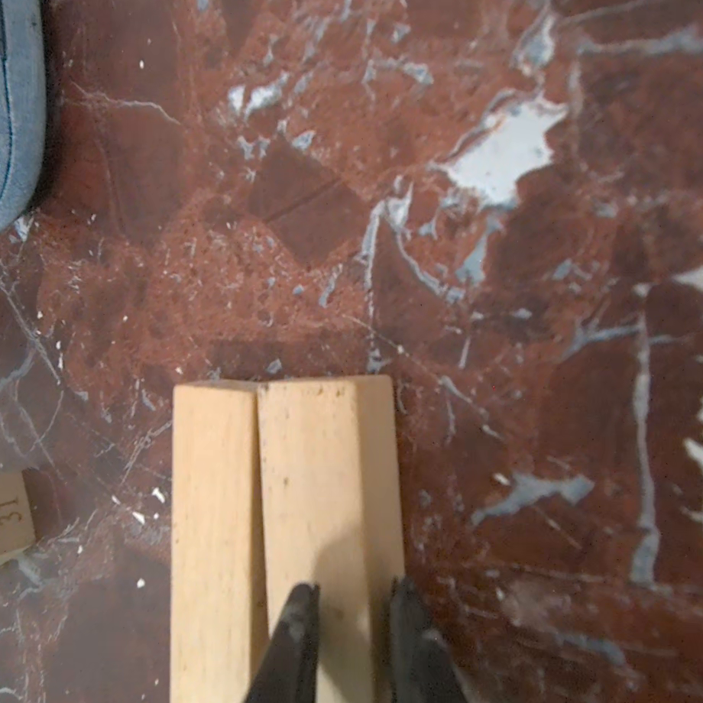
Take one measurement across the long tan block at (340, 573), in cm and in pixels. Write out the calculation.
Actual size: about 2.6 cm
Edge pixels: (267, 577), (402, 570)
Apparent size = sqrt((402 - 267)^2 + (577 - 570)^2) = 135 px
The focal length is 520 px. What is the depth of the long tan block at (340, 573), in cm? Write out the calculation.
Depth = focal length * actual size / apparent size = 520 * 2.6 / 135 = 10.0 cm
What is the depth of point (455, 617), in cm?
9.7
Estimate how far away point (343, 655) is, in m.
0.091
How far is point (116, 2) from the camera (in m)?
0.159
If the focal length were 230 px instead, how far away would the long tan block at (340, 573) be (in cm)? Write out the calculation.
Depth = focal length * actual size / apparent size = 230 * 2.6 / 135 = 4.4 cm
